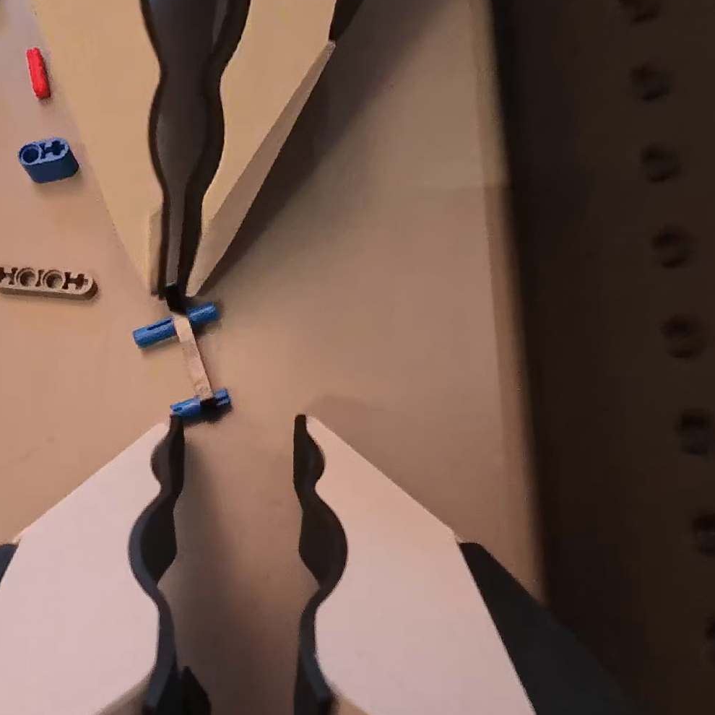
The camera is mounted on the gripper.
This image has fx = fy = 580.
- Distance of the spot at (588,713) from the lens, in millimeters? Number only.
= 67
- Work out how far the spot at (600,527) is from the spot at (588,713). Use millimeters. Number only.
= 76
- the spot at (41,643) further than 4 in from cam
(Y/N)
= N.
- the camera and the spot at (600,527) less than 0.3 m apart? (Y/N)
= Y.
